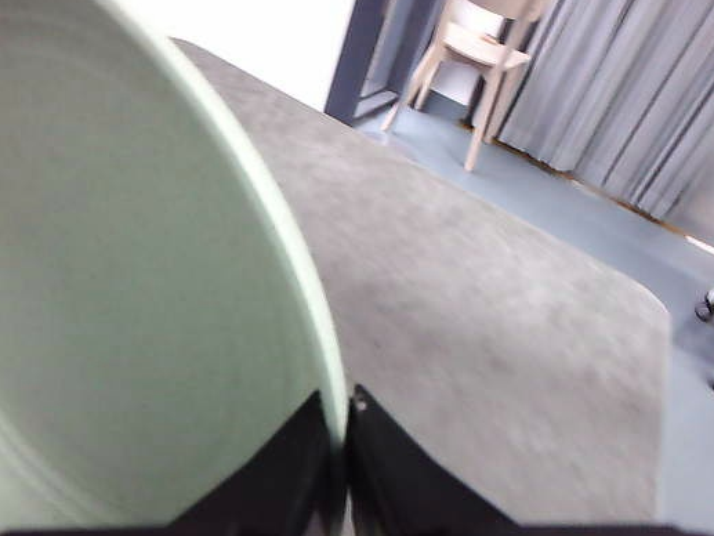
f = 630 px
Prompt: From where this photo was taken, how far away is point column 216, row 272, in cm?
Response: approximately 14.4 centimeters

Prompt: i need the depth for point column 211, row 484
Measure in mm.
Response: approximately 171 millimeters

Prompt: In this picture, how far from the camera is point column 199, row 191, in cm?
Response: approximately 13.7 centimeters

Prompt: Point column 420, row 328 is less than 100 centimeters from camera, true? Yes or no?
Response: yes

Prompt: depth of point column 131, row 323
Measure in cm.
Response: approximately 16.4 centimeters

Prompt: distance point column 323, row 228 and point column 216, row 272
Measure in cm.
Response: approximately 50.6 centimeters

